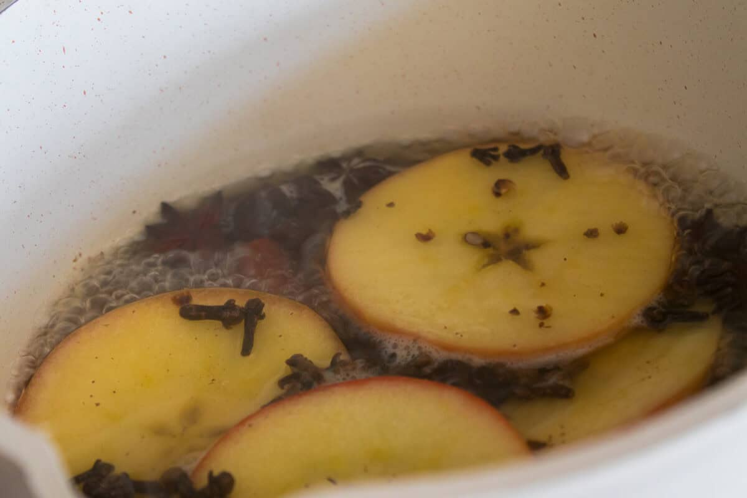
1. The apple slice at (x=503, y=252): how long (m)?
0.074m.
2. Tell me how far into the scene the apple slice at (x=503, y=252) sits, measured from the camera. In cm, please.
25.6cm.
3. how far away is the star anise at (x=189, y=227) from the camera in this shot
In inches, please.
10.9in.
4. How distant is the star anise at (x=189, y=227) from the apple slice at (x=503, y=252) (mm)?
73mm.
